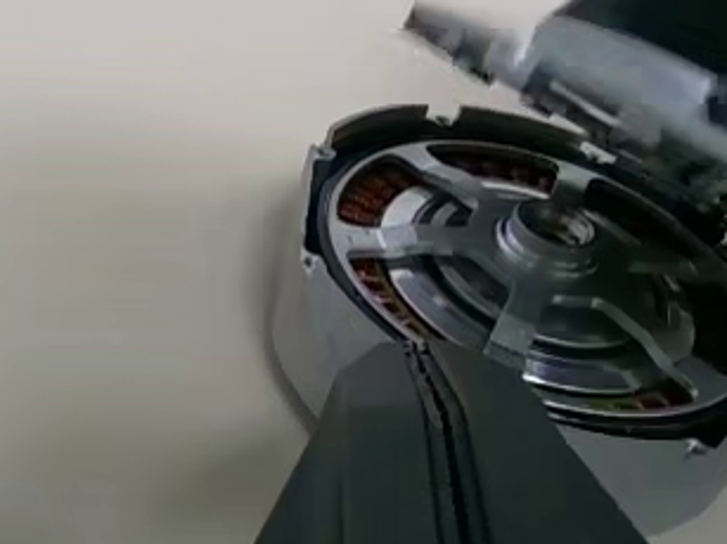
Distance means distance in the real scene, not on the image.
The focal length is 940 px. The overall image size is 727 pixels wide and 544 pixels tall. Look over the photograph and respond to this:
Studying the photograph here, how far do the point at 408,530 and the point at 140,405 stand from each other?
87 mm

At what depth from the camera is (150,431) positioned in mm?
140

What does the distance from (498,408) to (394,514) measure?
18mm

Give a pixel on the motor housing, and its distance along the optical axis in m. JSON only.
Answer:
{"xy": [541, 306], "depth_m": 0.149}

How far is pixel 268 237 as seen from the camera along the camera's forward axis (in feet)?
0.611

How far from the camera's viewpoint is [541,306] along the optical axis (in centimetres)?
14.9

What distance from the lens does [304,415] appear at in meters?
0.154

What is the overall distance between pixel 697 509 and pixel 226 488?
0.265 ft

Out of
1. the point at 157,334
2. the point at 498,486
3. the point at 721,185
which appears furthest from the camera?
the point at 157,334

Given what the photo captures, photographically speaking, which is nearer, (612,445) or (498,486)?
(498,486)

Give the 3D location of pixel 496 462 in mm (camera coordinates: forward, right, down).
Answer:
(72, 10, 15)

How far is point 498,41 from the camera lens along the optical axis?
135 millimetres

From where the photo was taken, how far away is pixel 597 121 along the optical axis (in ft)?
0.413

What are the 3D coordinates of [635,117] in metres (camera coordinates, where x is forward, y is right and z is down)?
(0.120, 0.035, -0.020)

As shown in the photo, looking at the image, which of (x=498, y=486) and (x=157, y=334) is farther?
(x=157, y=334)

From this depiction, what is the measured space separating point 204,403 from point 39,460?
2.8 cm

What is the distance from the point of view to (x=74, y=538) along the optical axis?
4.79 inches

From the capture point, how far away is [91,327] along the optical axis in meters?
0.152
